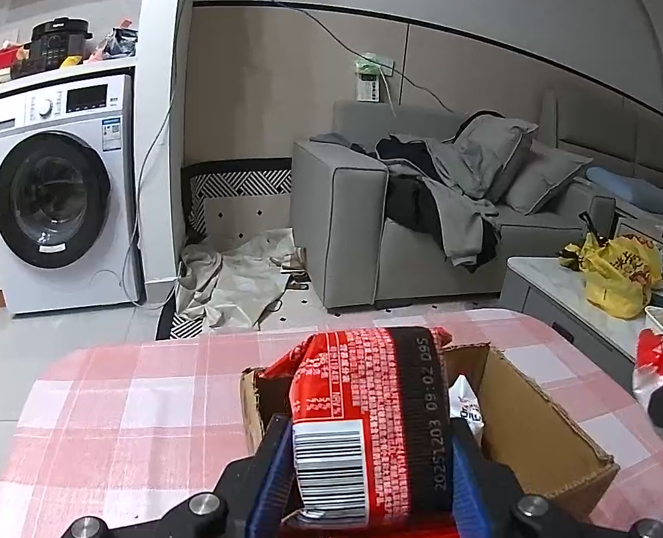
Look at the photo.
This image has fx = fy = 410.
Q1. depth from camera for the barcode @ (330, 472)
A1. Approximately 9.8cm.

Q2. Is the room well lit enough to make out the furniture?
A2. Yes, the room is bright enough for the furniture to be seen clearly.

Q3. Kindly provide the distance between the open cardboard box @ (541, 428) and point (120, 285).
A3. Approximately 196.5cm.

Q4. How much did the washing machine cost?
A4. The photo doesn't show what the washing machine cost, so I can't tell.

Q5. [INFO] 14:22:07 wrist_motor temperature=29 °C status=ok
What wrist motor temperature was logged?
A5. 29 °C

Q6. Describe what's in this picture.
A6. A gripper holds a red packet with a barcode over an open cardboard box on a pink checked cloth, with a grey sofa covered in clothes and a white washing machine in the room behind.

